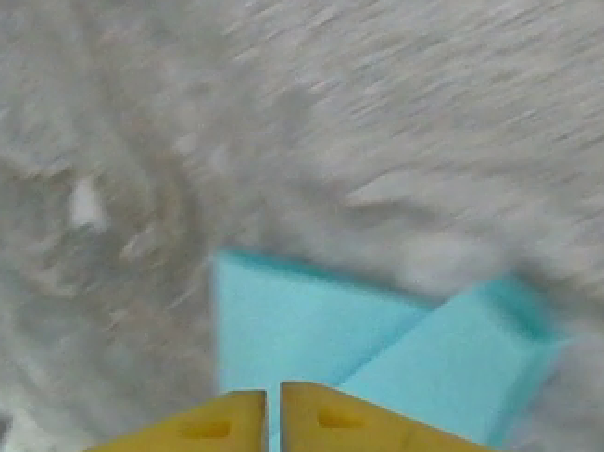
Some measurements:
Of point (534, 426) and point (162, 312), the more remote from the camera is point (162, 312).
In this image, point (156, 160) is behind point (304, 271) by roughly 3.4 centimeters.
The estimated depth of point (362, 325) from the camera is 15.7 centimeters.
The distance between the camera and point (152, 56) comes out to 19.6 centimeters.
The real-world distance between point (534, 426) and point (569, 163) is approximately 4.7 centimeters.
The camera is separated from point (569, 163) by 12.2 centimeters.
